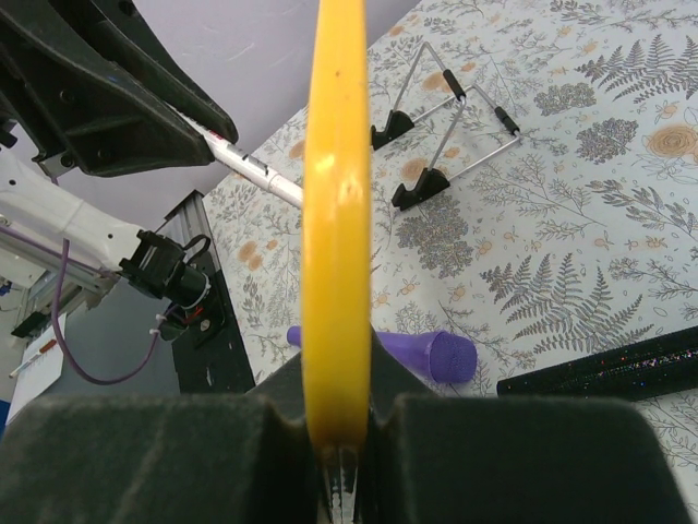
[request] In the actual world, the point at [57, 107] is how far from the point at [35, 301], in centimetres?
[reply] 108 centimetres
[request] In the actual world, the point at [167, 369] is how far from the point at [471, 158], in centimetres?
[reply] 54 centimetres
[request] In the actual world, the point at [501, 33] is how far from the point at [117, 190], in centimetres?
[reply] 76 centimetres
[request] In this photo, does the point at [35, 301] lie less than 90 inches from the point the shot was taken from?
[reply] Yes
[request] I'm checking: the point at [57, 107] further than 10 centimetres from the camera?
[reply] Yes
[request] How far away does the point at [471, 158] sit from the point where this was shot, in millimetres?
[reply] 543 millimetres
